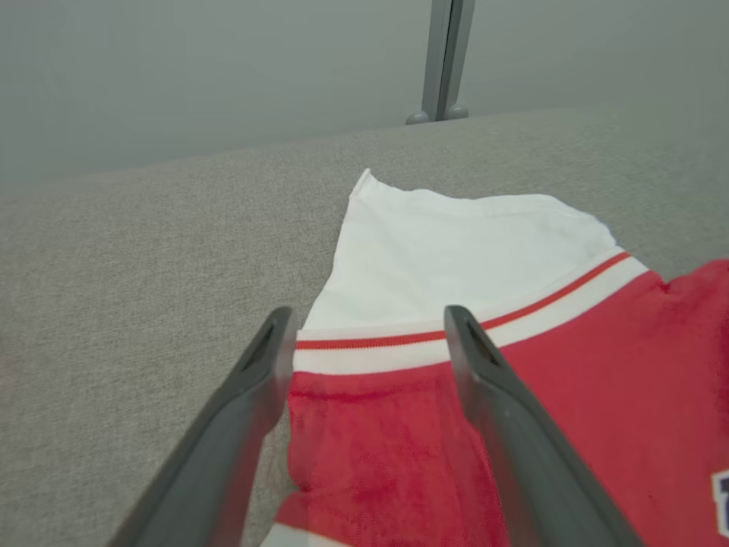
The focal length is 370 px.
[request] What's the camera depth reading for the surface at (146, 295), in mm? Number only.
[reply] 181
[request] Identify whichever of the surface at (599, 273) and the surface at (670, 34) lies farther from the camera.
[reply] surface at (670, 34)
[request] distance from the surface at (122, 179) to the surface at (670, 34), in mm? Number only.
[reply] 835
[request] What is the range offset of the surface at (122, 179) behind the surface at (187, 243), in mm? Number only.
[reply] 66
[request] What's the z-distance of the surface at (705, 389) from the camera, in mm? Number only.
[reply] 131
